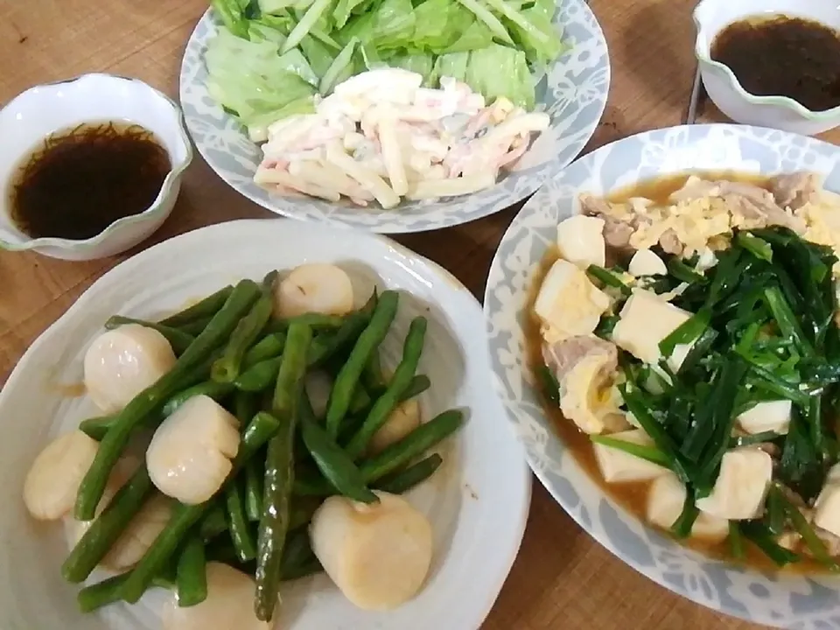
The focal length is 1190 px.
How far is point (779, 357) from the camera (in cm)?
42.4
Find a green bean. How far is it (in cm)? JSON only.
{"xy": [280, 469], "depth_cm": 39.6}
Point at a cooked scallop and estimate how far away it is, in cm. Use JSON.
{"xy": [373, 549], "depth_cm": 39.2}
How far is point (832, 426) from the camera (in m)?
0.426
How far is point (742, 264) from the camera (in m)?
0.440
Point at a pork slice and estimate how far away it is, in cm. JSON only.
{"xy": [795, 189], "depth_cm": 45.7}
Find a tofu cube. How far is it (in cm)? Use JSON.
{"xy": [649, 327], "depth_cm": 42.4}
